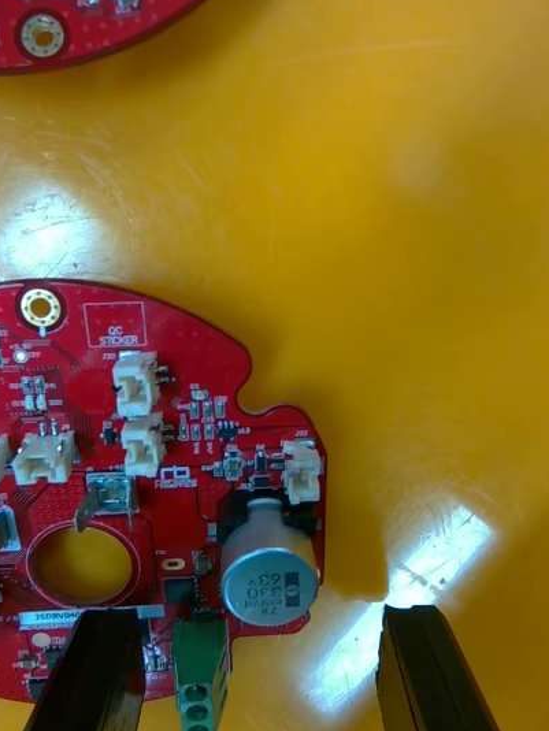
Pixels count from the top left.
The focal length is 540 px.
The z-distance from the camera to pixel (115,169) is 0.095m.
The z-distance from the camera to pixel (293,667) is 0.116m.
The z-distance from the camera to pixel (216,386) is 0.090m.
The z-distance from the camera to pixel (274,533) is 0.086m.
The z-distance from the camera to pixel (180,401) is 0.091m.
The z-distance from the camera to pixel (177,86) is 0.093m.
